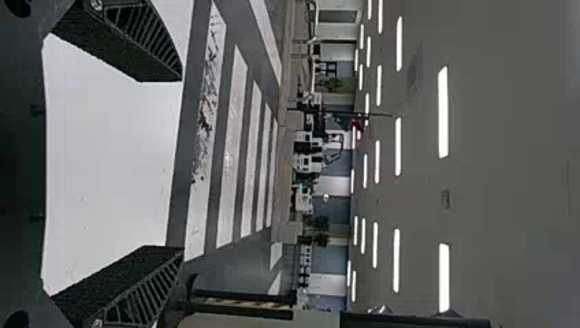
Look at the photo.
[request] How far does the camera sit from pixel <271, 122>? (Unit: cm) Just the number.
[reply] 588.9
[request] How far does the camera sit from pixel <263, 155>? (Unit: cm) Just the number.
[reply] 522.1
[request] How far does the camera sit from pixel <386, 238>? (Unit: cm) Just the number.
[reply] 727.2
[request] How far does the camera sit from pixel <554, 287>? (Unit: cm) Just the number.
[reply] 206.6
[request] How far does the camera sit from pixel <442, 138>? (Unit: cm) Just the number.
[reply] 411.6
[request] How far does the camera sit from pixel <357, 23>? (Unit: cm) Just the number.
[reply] 1363.3
